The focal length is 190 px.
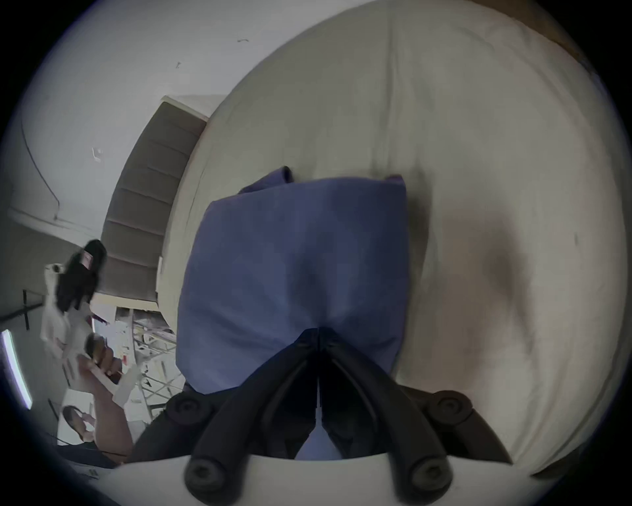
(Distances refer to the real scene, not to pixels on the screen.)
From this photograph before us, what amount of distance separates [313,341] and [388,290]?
4.7cm

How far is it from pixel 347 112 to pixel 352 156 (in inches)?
2.21

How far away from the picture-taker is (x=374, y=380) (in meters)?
0.058

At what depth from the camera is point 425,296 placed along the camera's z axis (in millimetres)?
83

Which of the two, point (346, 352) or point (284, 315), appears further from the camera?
point (284, 315)

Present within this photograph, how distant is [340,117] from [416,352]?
18.7 cm

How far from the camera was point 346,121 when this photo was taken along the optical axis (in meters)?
0.135

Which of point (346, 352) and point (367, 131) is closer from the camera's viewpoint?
point (346, 352)

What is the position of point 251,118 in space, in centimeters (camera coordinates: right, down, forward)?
(-12.2, -25.4, 28.0)

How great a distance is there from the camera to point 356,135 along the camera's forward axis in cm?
12.5

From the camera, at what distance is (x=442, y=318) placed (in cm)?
7.4

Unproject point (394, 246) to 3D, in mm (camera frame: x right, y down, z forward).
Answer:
(41, -4, 93)

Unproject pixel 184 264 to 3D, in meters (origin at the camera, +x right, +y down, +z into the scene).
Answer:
(-0.293, 0.025, 0.350)

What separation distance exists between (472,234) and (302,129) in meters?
0.179

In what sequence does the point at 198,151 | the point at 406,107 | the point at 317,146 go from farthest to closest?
the point at 198,151 > the point at 317,146 > the point at 406,107

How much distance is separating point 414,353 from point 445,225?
0.226 feet

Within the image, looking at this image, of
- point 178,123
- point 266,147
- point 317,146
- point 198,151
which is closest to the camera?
point 317,146

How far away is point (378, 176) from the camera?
110 millimetres

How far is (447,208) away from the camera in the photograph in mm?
82

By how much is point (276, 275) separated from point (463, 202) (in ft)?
0.397

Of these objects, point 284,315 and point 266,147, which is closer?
point 284,315

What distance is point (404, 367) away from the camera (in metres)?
0.081

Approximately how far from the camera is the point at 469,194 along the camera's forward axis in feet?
0.244
